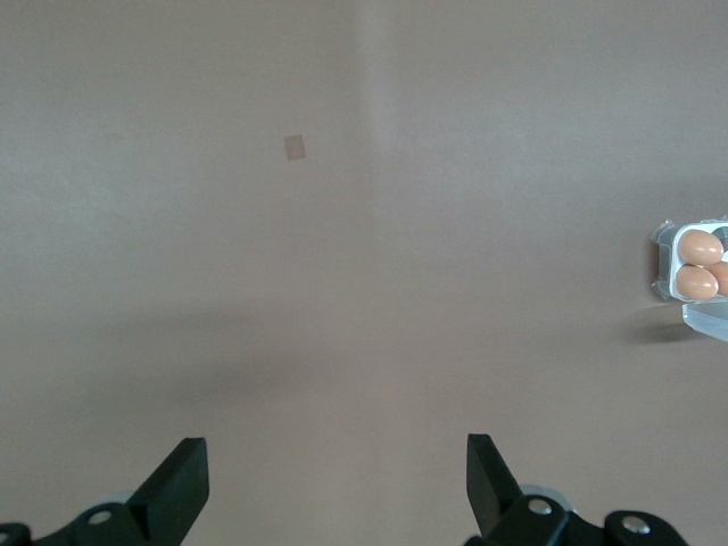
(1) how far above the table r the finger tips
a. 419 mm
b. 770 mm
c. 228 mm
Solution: a. 419 mm
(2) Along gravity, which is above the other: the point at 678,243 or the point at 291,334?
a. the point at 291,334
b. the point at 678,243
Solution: b. the point at 678,243
